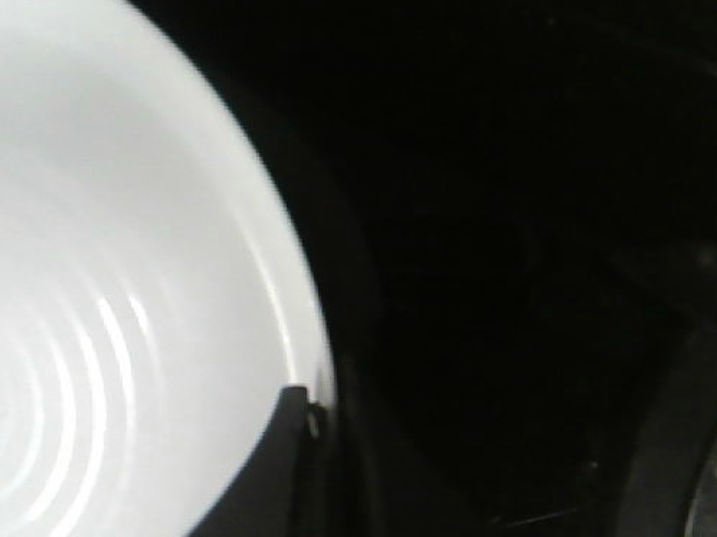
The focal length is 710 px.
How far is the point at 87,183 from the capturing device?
12.9 cm

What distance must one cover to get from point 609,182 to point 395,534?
3.67 inches

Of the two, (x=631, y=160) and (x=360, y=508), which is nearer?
(x=360, y=508)

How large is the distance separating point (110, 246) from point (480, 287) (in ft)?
0.24

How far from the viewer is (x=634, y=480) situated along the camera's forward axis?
0.13m

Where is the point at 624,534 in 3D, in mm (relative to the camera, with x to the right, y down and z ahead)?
(48, 48, 133)

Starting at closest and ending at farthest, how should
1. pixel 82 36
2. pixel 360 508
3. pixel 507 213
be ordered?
pixel 360 508 < pixel 82 36 < pixel 507 213

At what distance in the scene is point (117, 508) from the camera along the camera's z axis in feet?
0.42

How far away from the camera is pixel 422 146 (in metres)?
0.15

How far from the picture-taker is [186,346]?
127 mm

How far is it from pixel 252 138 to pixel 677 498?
10.6cm

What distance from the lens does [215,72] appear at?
0.15m

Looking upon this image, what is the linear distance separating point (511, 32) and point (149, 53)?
72mm

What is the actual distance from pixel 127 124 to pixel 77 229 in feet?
0.07

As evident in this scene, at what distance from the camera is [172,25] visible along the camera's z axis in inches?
5.99

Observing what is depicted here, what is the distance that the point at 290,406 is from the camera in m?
0.10

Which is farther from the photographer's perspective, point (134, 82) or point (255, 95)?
point (255, 95)

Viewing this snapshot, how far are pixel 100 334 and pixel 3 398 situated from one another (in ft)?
0.07

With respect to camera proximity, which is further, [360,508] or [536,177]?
[536,177]

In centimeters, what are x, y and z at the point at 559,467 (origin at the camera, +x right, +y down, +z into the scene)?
(3.9, 3.9, 14.4)

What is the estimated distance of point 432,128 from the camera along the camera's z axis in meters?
0.15

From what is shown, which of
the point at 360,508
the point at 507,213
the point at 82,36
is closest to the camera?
the point at 360,508

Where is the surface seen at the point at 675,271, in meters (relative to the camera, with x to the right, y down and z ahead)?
(0.057, 0.000, 0.133)
